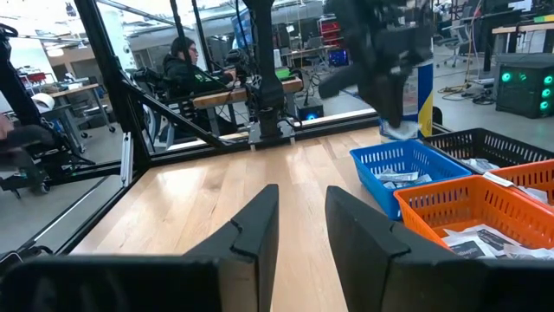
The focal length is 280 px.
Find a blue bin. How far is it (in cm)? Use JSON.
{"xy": [404, 156], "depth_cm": 50.3}
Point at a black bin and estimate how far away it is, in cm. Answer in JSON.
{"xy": [473, 143], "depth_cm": 50.4}
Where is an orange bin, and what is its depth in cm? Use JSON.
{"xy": [459, 204], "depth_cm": 36.3}
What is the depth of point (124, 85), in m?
0.636
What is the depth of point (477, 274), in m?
0.036
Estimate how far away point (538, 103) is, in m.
2.447
